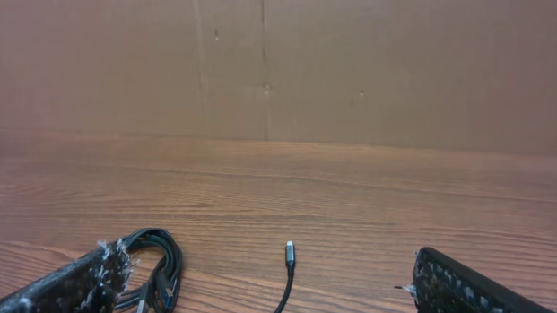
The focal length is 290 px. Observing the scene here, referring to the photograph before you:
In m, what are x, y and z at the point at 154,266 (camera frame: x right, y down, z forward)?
(-0.142, 0.127, 0.331)

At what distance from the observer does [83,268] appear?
0.075 m

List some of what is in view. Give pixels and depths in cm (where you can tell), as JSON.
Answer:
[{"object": "brown cardboard wall", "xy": [276, 67], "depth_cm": 58.9}, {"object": "coil", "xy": [155, 263]}]

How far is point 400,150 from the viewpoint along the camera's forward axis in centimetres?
58.9

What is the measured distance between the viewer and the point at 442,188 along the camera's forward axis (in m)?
0.459

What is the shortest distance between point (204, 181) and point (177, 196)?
0.058 m

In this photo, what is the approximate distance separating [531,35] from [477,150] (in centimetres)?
21.1

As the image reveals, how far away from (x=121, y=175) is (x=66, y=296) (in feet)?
1.711

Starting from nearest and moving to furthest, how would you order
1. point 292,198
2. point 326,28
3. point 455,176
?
point 292,198, point 455,176, point 326,28

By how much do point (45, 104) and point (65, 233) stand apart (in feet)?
1.753

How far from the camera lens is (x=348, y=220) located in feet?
1.305

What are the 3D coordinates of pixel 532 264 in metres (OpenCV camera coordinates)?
(0.277, 0.117, 0.320)

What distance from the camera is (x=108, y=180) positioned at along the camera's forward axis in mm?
513

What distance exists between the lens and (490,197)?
0.433 metres

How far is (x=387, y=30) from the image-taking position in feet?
1.714

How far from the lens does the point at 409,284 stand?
0.301m

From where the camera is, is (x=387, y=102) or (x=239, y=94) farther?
(x=239, y=94)

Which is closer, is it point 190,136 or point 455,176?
point 455,176
